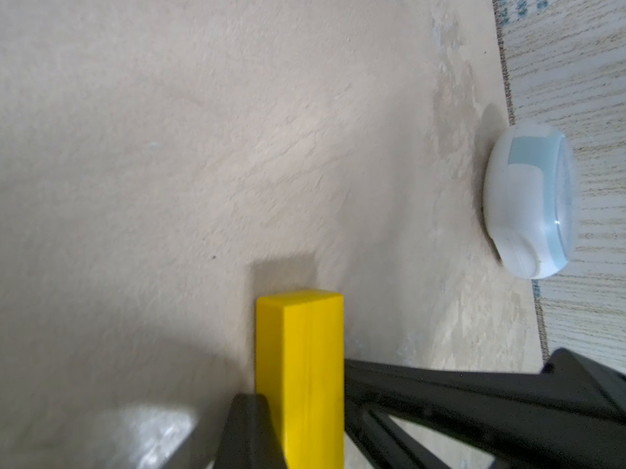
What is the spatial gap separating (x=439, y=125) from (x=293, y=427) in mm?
167

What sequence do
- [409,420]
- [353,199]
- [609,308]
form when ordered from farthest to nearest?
1. [609,308]
2. [353,199]
3. [409,420]

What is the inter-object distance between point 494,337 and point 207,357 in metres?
0.245

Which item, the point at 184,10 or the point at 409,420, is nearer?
the point at 184,10

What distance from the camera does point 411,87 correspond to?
0.167m

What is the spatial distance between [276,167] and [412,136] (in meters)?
0.095

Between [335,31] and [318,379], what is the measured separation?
115 millimetres

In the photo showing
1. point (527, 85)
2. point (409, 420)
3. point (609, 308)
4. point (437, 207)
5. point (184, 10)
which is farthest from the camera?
point (609, 308)

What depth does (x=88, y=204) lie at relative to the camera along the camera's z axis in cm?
5.7

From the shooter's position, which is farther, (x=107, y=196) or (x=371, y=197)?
(x=371, y=197)

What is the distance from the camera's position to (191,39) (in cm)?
7.5

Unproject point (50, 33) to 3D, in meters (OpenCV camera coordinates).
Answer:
(-0.052, -0.038, 0.053)

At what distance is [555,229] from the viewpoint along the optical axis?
0.233 meters

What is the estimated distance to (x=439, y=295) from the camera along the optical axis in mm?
190

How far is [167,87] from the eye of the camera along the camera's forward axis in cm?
7.1

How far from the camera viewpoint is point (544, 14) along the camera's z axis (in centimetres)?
31.2

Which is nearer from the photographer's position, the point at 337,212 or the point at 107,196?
the point at 107,196

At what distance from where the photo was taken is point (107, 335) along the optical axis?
0.060 m

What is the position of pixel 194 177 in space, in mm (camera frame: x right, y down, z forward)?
(-31, -14, 76)

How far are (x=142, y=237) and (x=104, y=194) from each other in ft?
0.039

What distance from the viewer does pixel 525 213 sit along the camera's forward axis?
9.20 inches

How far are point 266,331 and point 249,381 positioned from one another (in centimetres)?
1.5

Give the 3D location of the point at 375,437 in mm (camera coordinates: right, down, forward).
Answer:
(20, 63, 109)
